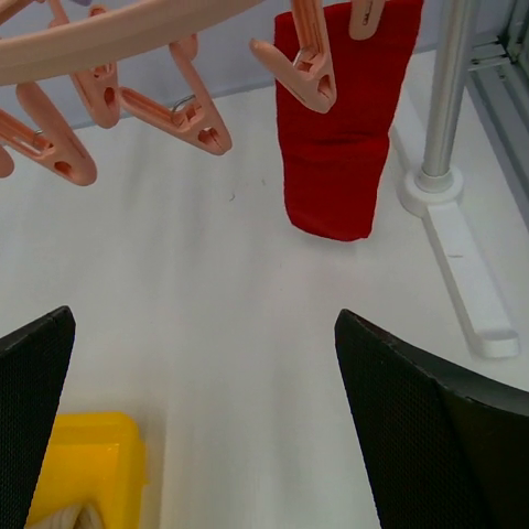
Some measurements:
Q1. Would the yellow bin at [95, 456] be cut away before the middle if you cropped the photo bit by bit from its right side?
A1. no

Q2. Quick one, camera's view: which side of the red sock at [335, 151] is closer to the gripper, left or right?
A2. left

